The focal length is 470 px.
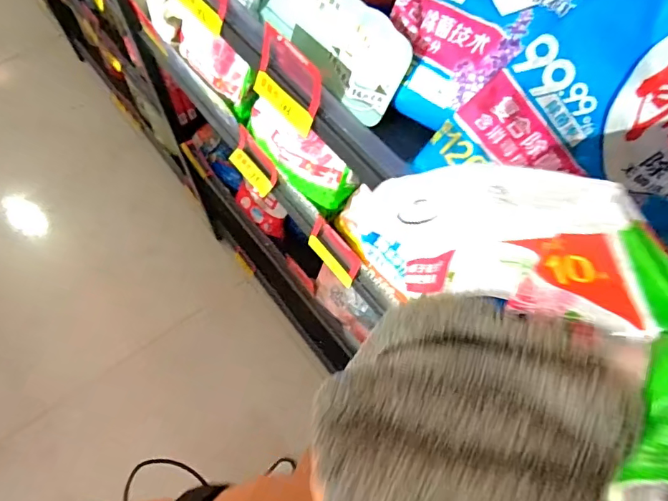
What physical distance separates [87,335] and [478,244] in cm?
237.8

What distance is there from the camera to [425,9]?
1.455 feet

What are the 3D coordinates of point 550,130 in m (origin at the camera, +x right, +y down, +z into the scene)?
(0.175, -0.097, 0.380)

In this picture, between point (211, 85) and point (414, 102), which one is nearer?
point (414, 102)

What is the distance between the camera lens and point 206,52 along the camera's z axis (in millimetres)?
743

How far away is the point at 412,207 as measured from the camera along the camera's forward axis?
0.264 meters

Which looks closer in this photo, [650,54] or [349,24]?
[650,54]

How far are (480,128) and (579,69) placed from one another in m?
0.087

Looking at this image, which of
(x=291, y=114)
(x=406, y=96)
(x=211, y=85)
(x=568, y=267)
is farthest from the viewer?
(x=211, y=85)

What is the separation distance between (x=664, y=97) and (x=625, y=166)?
0.193 ft

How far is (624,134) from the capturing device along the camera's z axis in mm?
380

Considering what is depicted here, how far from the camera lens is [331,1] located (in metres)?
0.470

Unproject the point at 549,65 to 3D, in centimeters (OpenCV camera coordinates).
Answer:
(17.1, -14.8, 37.3)

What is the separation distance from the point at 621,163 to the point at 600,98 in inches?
2.17

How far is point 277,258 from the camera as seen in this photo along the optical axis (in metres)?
1.117

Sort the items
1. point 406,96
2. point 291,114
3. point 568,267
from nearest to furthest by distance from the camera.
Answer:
point 568,267 < point 406,96 < point 291,114

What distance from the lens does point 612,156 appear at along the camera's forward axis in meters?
0.383

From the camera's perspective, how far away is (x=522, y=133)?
381 millimetres

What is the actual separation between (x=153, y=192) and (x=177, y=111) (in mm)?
1200

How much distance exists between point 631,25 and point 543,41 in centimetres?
6.4

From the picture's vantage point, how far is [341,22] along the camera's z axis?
0.469 meters

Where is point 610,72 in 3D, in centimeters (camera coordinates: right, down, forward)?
(21.8, -14.0, 36.9)

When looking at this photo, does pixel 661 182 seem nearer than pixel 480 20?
Yes
